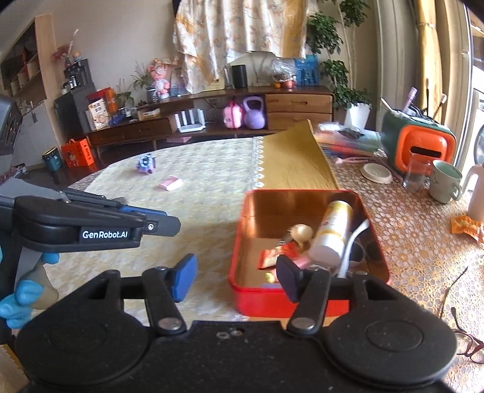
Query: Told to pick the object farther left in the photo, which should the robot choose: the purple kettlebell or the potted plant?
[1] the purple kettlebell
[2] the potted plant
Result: 1
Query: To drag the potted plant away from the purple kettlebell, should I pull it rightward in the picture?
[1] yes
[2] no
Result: 1
